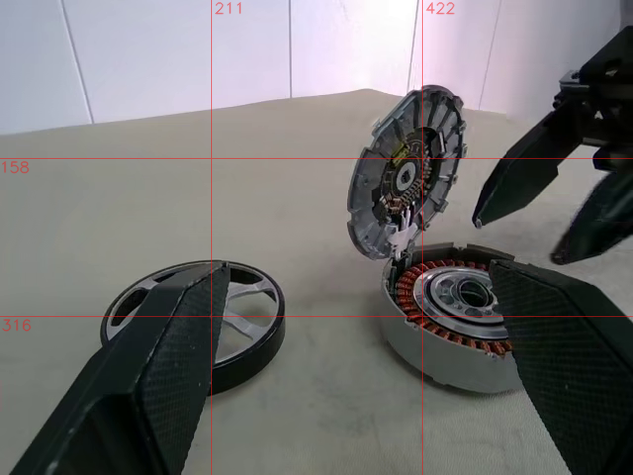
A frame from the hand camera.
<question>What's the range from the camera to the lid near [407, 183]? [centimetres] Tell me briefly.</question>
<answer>Depth: 19.8 cm.</answer>
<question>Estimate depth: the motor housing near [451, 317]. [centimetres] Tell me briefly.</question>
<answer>I'd estimate 19.2 cm.</answer>
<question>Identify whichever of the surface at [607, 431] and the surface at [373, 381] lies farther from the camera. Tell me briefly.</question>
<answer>The surface at [373, 381] is the farther one.</answer>
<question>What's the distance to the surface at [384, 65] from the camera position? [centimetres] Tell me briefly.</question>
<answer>Approximately 90.5 cm.</answer>
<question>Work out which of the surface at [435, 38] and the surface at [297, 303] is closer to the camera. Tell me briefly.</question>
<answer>The surface at [297, 303], I think.</answer>
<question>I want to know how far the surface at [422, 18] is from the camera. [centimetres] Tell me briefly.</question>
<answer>It's about 90.0 cm away.</answer>
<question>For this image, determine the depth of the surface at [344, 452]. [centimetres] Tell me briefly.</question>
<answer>Looks like 15.7 cm.</answer>
